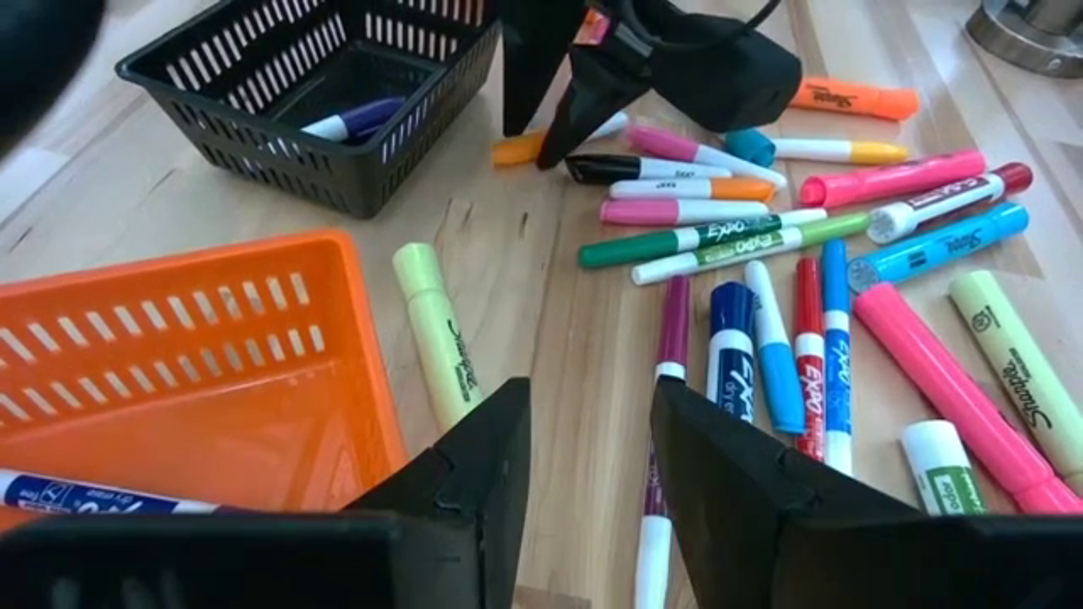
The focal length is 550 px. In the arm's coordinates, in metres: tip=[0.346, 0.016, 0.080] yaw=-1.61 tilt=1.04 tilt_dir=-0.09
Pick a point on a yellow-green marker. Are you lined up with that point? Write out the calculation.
Yellow-green marker: pixel (1051, 413)
Spot straight below the gripper: (558, 542)
Error right in the picture ≈ 0.198 m
Error up in the picture ≈ 0.049 m
Picture right, in the arm's axes = (cos(yaw), sin(yaw)) = (cos(-1.61), sin(-1.61)) = (-0.039, -0.999)
Picture up, in the arm's axes = (-sin(yaw), cos(yaw)) = (0.999, -0.039)
Move = error right × picture right + error up × picture up = 0.198 × (-0.039, -0.999) + 0.049 × (0.999, -0.039) = (0.041, -0.200) m
Target = tip + move = (0.346, 0.016) + (0.041, -0.200) = (0.387, -0.184) m
Length of the move = √(0.041² + (-0.200)²) = 0.204 m
Lined up (within 0.02 m)? 0.204 ≥ 0.02, so no
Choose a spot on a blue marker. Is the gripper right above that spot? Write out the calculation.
Blue marker: pixel (731, 378)
Spot straight below the gripper: (558, 542)
Error right in the picture ≈ 0.065 m
Error up in the picture ≈ 0.055 m
Picture right, in the arm's axes = (cos(yaw), sin(yaw)) = (cos(-1.61), sin(-1.61)) = (-0.039, -0.999)
Picture up, in the arm's axes = (-sin(yaw), cos(yaw)) = (0.999, -0.039)
Move = error right × picture right + error up × picture up = 0.065 × (-0.039, -0.999) + 0.055 × (0.999, -0.039) = (0.052, -0.067) m
Target = tip + move = (0.346, 0.016) + (0.052, -0.067) = (0.398, -0.051) m
Length of the move = √(0.052² + (-0.067)²) = 0.085 m
Lined up (within 0.02 m)? 0.085 ≥ 0.02, so no
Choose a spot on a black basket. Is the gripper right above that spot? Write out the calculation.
Black basket: pixel (268, 65)
Spot straight below the gripper: (558, 542)
Error right in the picture ≈ -0.147 m
Error up in the picture ≈ 0.215 m
Picture right, in the arm's axes = (cos(yaw), sin(yaw)) = (cos(-1.61), sin(-1.61)) = (-0.039, -0.999)
Picture up, in the arm's axes = (-sin(yaw), cos(yaw)) = (0.999, -0.039)
Move = error right × picture right + error up × picture up = -0.147 × (-0.039, -0.999) + 0.215 × (0.999, -0.039) = (0.221, 0.138) m
Target = tip + move = (0.346, 0.016) + (0.221, 0.138) = (0.567, 0.154) m
Length of the move = √(0.221² + 0.138²) = 0.261 m
Lined up (within 0.02 m)? 0.261 ≥ 0.02, so no
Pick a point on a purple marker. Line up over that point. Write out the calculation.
Purple marker: pixel (359, 120)
Spot straight below the gripper: (558, 542)
Error right in the picture ≈ -0.097 m
Error up in the picture ≈ 0.189 m
Picture right, in the arm's axes = (cos(yaw), sin(yaw)) = (cos(-1.61), sin(-1.61)) = (-0.039, -0.999)
Picture up, in the arm's axes = (-sin(yaw), cos(yaw)) = (0.999, -0.039)
Move = error right × picture right + error up × picture up = -0.097 × (-0.039, -0.999) + 0.189 × (0.999, -0.039) = (0.193, 0.090) m
Target = tip + move = (0.346, 0.016) + (0.193, 0.090) = (0.539, 0.106) m
Length of the move = √(0.193² + 0.090²) = 0.213 m
Lined up to begin with (within 0.02 m)? 0.213 ≥ 0.02, so no
